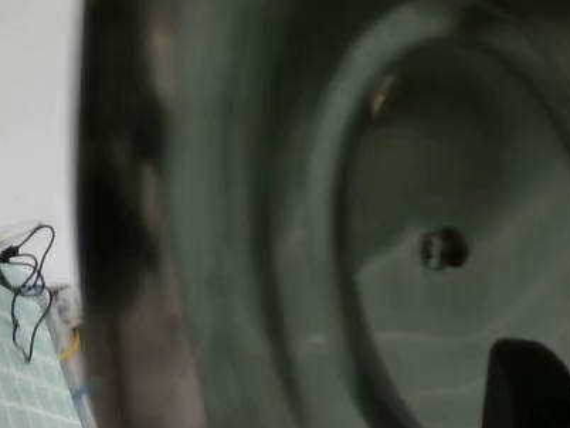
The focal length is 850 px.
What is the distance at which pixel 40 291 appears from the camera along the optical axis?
1.125 metres

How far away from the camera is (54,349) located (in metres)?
1.078

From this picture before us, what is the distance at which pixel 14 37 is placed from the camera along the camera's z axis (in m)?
0.738

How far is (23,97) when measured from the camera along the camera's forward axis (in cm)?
81.1

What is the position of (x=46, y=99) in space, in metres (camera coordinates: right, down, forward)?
(-0.231, -0.111, 0.827)

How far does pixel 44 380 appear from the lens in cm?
100.5

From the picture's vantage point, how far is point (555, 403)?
0.094m

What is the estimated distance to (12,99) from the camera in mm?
806

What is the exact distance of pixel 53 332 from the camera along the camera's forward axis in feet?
3.619

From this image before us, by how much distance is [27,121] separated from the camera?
0.842 meters
